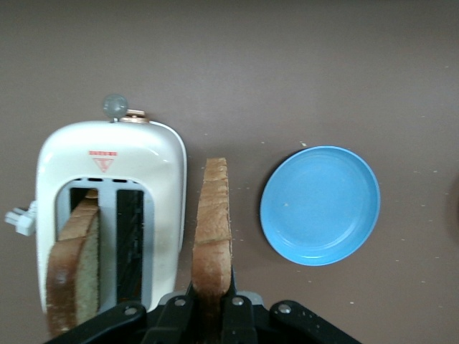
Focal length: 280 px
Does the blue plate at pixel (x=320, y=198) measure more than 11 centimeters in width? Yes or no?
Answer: yes
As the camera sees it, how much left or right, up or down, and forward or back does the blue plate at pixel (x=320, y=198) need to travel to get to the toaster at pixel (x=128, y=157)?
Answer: left: 23.9 centimeters, then up: 5.5 centimeters, then back: 20.7 centimeters
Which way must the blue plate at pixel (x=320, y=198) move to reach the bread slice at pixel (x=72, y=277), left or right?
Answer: left
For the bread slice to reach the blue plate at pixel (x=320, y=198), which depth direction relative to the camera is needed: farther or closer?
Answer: farther
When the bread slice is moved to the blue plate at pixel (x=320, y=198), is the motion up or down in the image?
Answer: up
